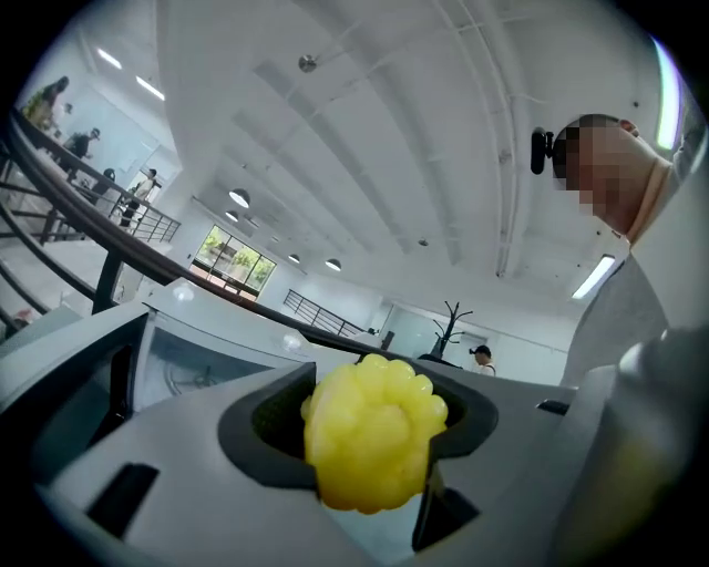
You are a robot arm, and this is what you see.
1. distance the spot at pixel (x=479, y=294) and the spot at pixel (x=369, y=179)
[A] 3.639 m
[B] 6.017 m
A
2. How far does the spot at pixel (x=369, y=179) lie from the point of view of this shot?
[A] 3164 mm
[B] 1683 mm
A
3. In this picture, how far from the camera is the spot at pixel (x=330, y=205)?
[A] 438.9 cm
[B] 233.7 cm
A
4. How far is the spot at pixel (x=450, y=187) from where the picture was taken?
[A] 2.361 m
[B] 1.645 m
A
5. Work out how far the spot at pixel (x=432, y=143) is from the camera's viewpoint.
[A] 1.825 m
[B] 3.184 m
A
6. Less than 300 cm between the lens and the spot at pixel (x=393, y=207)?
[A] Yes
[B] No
B
